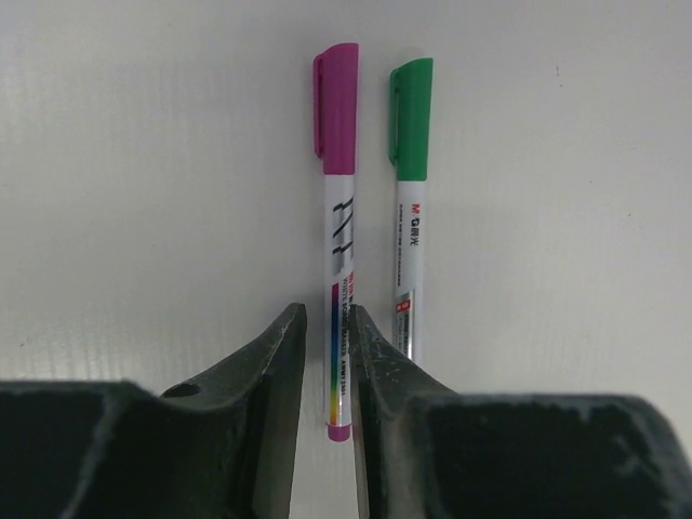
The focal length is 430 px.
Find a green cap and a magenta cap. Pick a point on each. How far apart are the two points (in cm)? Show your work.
Green cap: pixel (412, 80), depth ≈ 14.5 cm
Magenta cap: pixel (335, 67), depth ≈ 13.6 cm
Difference across the image ≈ 2.6 cm
Depth difference = 14.5 − 13.6 = 0.9 cm
Total distance = √(difference across the image² + depth difference²) = √(2.6² + 0.9²) = 2.8 cm
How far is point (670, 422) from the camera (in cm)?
23.6
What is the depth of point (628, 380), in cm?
21.9
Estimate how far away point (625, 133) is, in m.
0.190
